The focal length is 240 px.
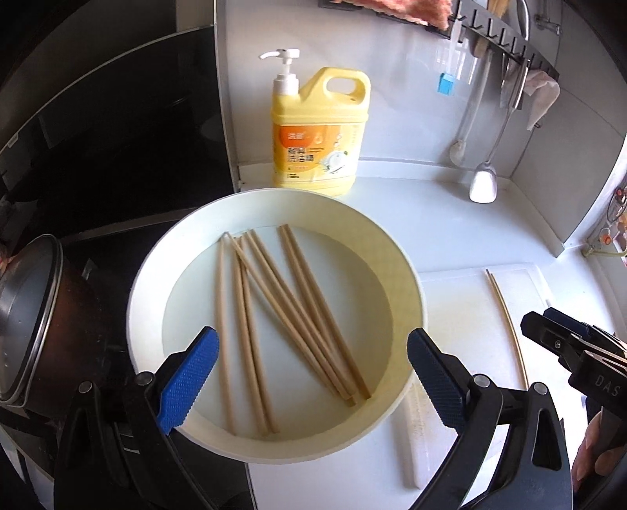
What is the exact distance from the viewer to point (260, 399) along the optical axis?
0.192 meters

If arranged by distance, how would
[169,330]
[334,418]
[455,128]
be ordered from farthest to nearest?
[455,128] > [169,330] > [334,418]

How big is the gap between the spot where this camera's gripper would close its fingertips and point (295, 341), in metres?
0.108

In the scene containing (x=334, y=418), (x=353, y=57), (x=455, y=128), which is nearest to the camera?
(x=334, y=418)

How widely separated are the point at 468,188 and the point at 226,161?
1.776 ft

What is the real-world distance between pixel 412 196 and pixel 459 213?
0.109 m

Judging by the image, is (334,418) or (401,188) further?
(401,188)

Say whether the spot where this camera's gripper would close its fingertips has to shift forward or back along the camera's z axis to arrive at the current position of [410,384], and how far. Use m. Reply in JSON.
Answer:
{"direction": "forward", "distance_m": 0.028}

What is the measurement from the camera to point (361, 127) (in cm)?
30.6

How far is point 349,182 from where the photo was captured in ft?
1.279

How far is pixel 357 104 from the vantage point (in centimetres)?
27.6

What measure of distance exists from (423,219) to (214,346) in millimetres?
397

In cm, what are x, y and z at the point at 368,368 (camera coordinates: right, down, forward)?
(5.5, 10.5, 21.8)

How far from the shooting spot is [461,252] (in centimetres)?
34.9

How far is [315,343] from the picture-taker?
230mm

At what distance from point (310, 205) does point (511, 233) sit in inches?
18.15

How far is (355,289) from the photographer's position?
0.273 meters

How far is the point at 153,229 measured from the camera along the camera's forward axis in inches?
13.54

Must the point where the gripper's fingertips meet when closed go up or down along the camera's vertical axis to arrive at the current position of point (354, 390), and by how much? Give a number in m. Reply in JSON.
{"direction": "down", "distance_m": 0.087}

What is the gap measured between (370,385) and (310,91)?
0.348 m

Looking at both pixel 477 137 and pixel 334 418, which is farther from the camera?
pixel 477 137

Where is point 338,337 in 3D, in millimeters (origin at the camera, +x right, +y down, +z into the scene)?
(25, 76, 233)

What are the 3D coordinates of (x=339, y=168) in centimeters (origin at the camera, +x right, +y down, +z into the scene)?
(4.1, -14.7, 35.5)

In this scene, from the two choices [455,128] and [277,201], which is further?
[455,128]

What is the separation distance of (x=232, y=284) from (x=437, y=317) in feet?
0.826

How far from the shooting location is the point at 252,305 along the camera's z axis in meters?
0.252

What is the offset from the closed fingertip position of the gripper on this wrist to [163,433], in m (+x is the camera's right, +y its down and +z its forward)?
(-0.040, 0.011, -0.088)
